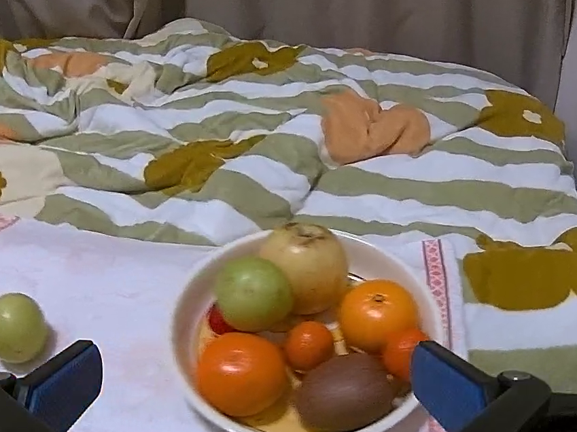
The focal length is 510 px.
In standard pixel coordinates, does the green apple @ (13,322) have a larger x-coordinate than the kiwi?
No

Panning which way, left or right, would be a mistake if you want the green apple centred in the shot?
Right

